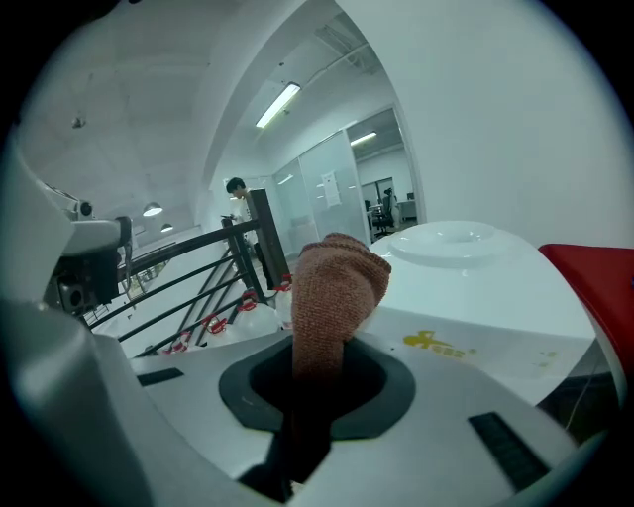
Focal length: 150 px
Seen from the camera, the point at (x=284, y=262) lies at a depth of 1.46 meters.
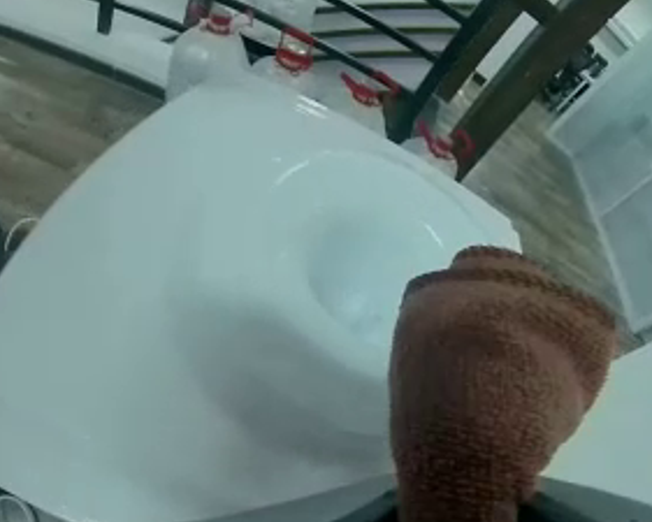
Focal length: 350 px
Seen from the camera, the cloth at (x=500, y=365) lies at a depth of 0.07 meters.
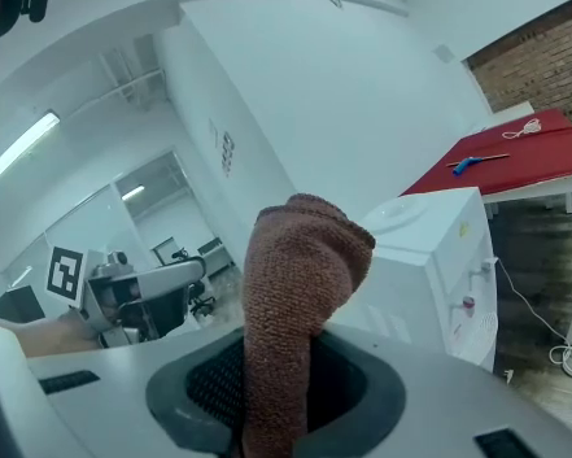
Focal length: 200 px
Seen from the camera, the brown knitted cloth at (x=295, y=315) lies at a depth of 0.07 meters.
